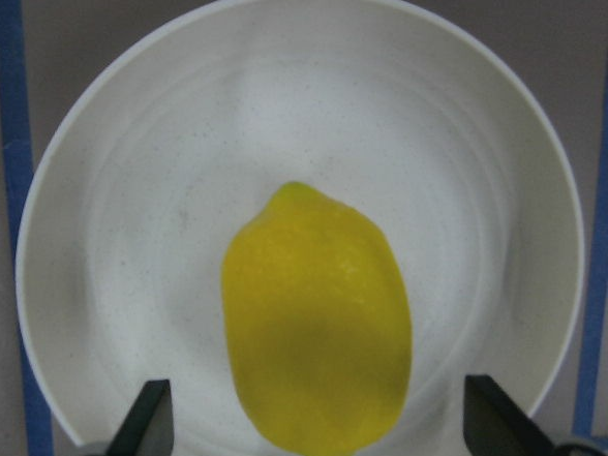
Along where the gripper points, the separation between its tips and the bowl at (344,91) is 1.1 in.
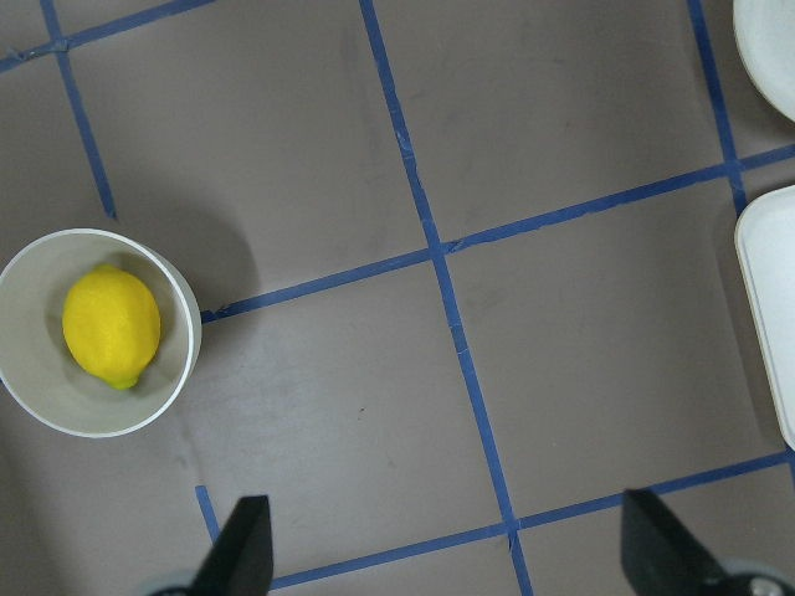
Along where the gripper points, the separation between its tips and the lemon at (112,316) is 10.4 in.
